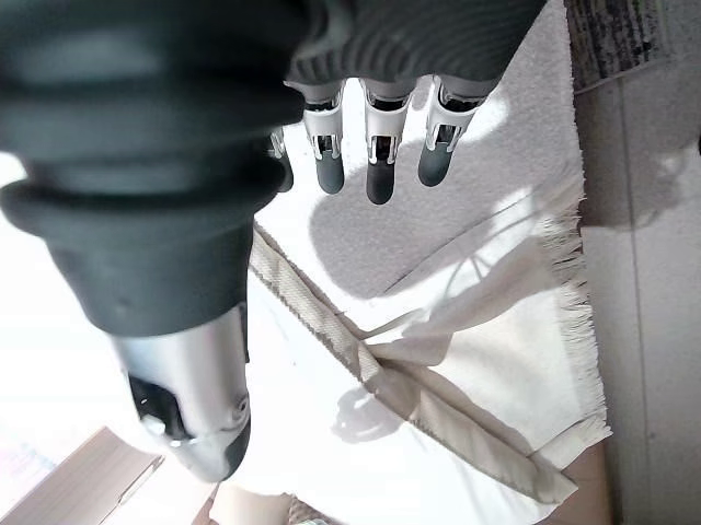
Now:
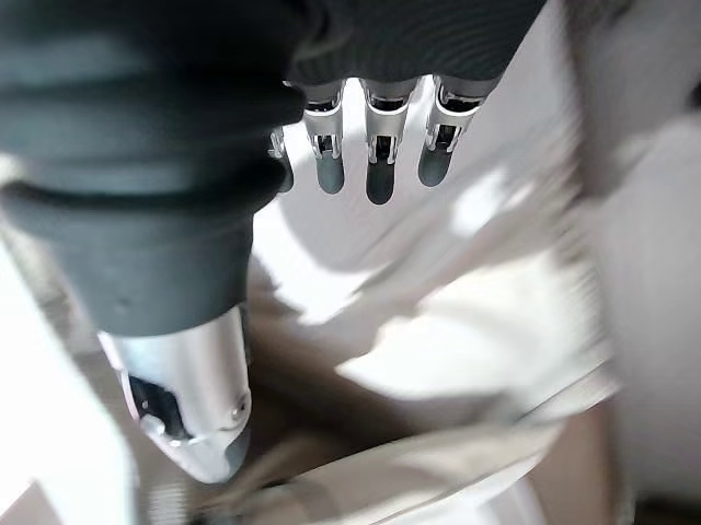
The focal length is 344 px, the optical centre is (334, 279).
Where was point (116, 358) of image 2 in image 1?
on the gripper
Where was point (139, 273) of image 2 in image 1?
on the gripper
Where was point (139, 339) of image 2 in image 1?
on the gripper
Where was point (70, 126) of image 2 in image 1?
on the gripper
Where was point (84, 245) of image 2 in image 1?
on the gripper
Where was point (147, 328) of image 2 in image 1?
on the gripper
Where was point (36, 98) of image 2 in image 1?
on the gripper
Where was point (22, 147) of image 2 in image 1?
on the gripper
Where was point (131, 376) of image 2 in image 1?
on the gripper
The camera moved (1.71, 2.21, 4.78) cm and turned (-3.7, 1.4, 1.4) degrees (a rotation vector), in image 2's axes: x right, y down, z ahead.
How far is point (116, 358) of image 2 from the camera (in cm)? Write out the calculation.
Same point in image 1: it moves with the camera, so can't triangulate
Estimated depth: about 6.6 cm
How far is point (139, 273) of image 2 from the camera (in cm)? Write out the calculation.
Same point in image 1: it moves with the camera, so can't triangulate
Estimated depth: about 5.7 cm
